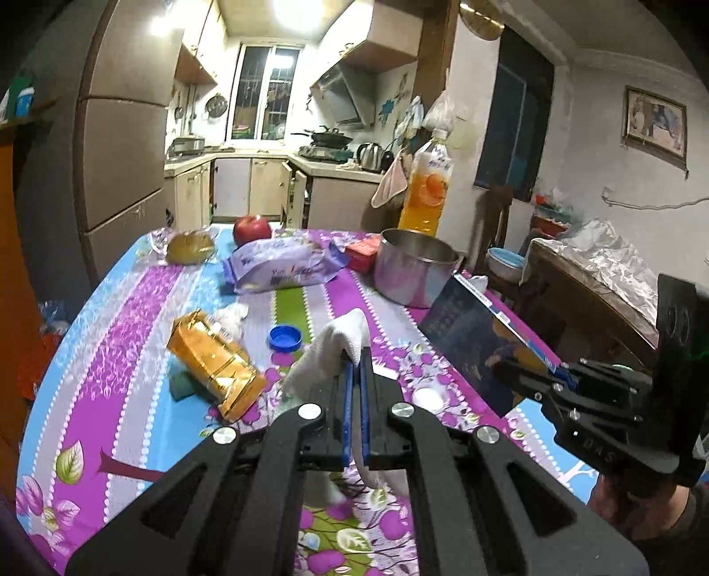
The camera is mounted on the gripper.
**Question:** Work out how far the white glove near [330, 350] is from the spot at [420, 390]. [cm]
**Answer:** I get 20.3 centimeters.

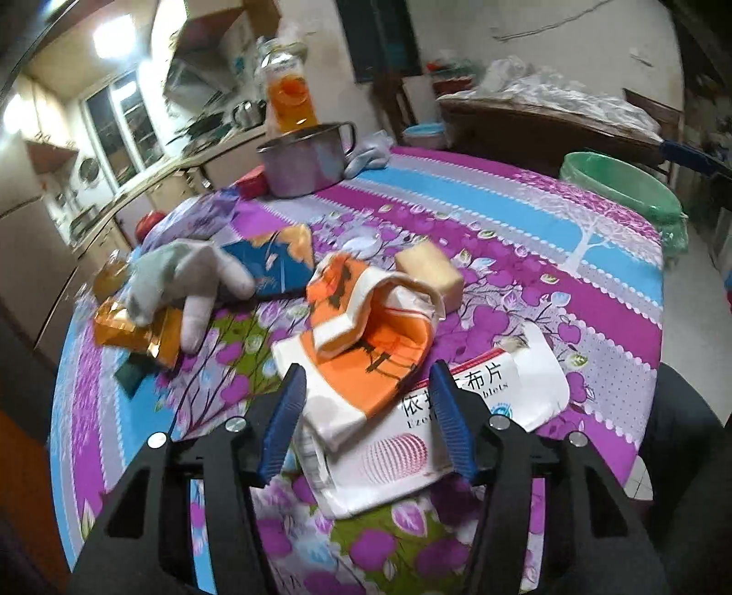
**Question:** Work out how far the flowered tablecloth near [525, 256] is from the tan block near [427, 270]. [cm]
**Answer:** I get 10.3 centimeters.

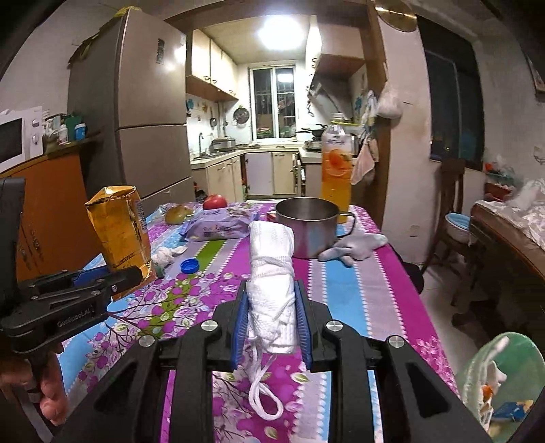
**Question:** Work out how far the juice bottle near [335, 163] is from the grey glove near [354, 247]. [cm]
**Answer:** I get 22.9 centimeters.

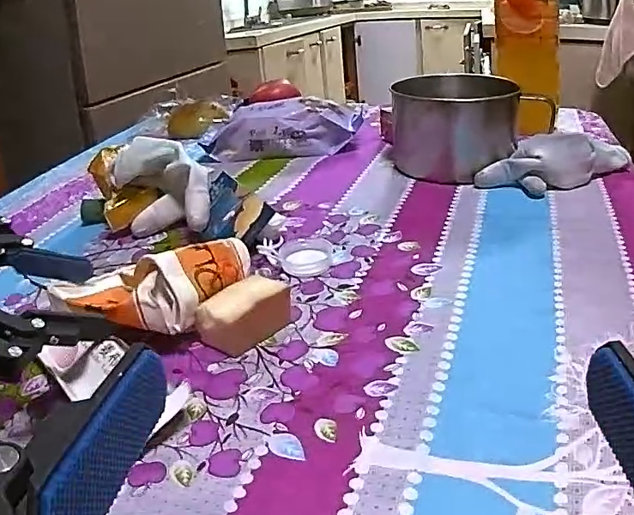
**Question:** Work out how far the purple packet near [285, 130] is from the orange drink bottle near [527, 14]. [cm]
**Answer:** I get 32.9 centimeters.

